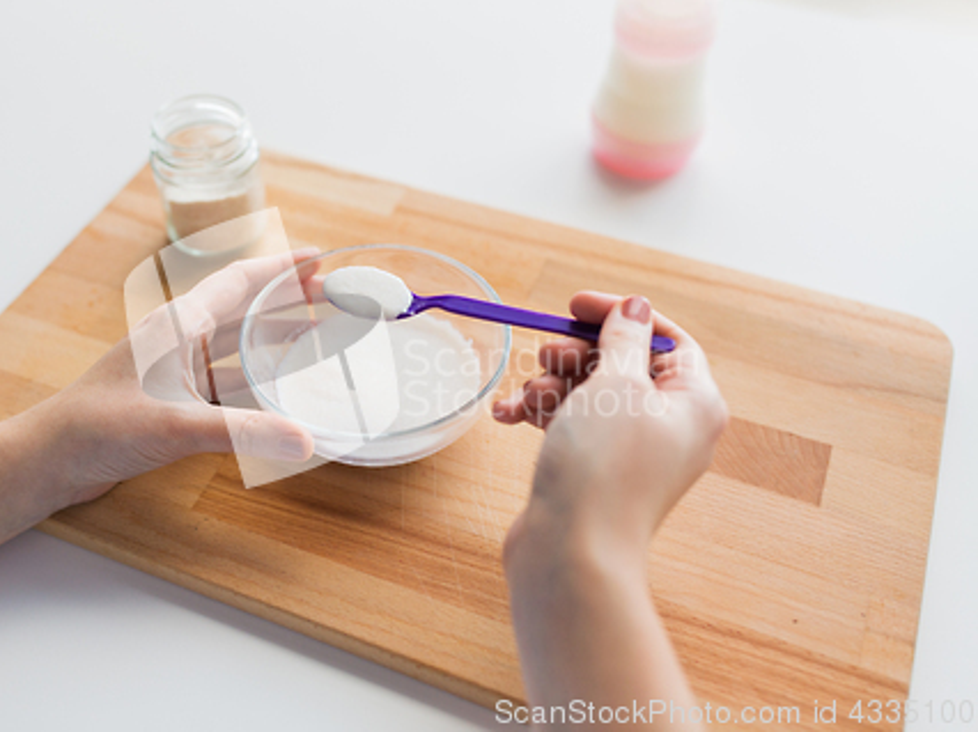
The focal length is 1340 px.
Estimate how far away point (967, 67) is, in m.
0.77
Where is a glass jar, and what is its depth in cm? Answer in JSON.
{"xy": [207, 173], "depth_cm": 61.9}
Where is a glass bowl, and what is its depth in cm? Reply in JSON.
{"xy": [313, 308], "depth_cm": 58.5}
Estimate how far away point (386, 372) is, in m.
0.55
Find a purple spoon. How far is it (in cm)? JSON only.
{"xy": [407, 304], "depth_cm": 54.6}
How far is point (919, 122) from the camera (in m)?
0.73
